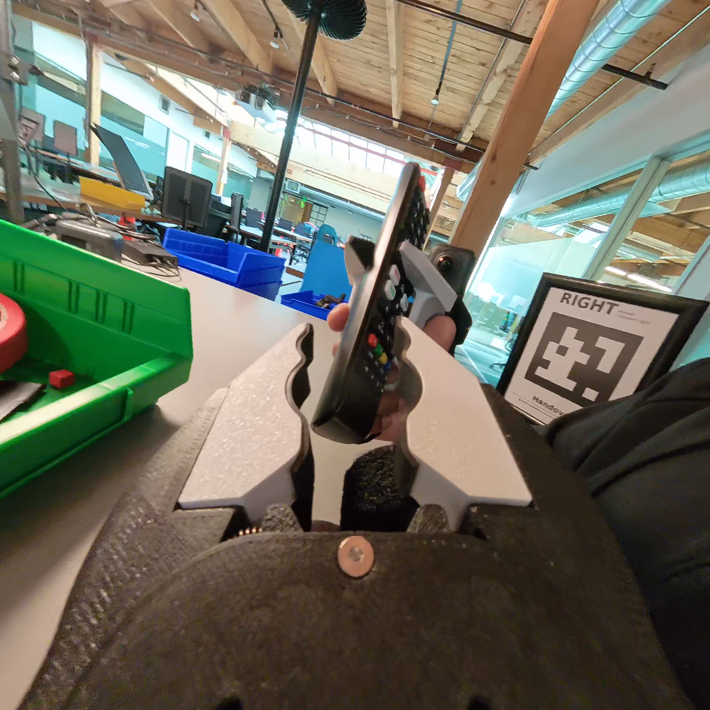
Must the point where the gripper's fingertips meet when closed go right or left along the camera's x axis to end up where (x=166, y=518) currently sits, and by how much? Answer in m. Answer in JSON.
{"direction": "left", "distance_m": 0.038}

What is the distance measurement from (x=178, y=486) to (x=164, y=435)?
19.4cm

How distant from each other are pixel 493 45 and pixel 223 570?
15.771 feet

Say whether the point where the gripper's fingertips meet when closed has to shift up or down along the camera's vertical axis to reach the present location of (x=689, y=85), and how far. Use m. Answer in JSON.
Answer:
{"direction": "up", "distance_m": 1.939}

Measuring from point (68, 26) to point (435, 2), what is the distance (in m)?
5.80

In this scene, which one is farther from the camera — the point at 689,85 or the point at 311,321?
the point at 689,85

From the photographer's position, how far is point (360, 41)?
374.9 centimetres

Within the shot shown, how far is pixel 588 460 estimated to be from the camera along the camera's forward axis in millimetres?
288

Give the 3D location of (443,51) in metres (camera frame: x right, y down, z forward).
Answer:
(1.030, -3.548, 3.479)

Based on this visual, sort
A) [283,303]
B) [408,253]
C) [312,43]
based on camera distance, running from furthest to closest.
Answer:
[312,43] → [283,303] → [408,253]

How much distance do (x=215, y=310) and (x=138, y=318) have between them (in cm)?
27.0

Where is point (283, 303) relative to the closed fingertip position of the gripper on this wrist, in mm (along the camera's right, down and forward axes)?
(-174, -109, 568)

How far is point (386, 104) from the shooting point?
16.272 feet

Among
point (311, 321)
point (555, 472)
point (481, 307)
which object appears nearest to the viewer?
point (555, 472)

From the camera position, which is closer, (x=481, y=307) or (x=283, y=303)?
(x=283, y=303)

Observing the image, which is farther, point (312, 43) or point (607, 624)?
point (312, 43)

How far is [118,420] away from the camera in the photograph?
0.19 meters

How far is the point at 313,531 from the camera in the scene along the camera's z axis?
0.19 m

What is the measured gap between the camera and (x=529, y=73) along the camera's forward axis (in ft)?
4.43

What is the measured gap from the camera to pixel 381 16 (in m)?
3.28

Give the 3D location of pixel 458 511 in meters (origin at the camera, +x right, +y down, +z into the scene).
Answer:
(0.022, 0.033, 0.063)

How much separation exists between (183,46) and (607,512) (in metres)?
7.28

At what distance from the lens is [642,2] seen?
152.5 centimetres

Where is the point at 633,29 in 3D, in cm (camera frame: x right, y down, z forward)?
(155.7, -182.0, 166.7)

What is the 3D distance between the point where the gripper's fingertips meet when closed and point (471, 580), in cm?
11.9

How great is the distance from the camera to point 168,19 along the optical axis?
164.84 inches

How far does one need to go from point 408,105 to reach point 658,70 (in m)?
3.23
